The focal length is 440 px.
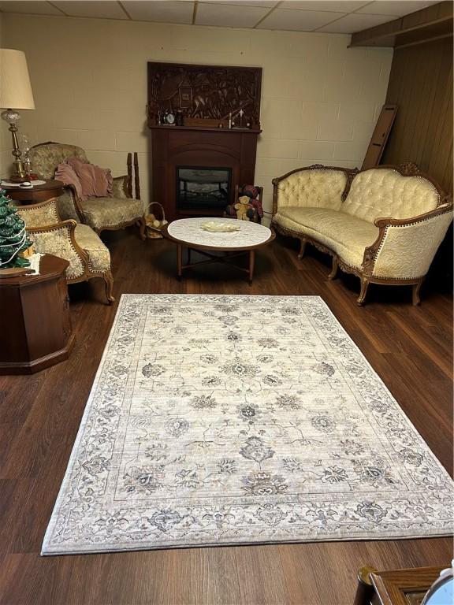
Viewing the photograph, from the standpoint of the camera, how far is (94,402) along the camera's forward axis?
7.39ft

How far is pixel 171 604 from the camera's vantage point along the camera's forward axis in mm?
1379

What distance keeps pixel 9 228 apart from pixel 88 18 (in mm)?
3451

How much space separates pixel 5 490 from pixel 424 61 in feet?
16.6

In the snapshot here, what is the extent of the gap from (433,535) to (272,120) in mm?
4675

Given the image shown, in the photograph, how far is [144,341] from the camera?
2.85m

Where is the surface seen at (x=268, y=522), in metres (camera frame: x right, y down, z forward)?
(0.16, 0.83, 1.65)

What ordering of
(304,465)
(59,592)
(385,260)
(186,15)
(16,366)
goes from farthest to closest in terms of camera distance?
(186,15) > (385,260) > (16,366) > (304,465) > (59,592)

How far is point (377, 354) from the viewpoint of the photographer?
287 centimetres

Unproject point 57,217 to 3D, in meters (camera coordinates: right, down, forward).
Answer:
(-1.23, -0.62, 3.16)

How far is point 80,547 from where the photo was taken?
60.1 inches

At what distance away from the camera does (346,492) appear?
1792 millimetres

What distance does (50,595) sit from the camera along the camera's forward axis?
1.39 m

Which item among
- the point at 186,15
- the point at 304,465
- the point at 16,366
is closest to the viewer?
the point at 304,465

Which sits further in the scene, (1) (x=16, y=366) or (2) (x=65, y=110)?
(2) (x=65, y=110)

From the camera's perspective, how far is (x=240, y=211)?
477cm

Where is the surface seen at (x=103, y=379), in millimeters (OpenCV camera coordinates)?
(-690, 430, 2447)

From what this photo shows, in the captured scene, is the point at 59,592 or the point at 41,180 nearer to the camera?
the point at 59,592

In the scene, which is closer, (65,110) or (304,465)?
(304,465)

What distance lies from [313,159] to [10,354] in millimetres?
4265

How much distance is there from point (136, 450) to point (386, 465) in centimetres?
111

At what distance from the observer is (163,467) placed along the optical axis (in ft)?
6.15

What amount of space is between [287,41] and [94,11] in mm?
2063
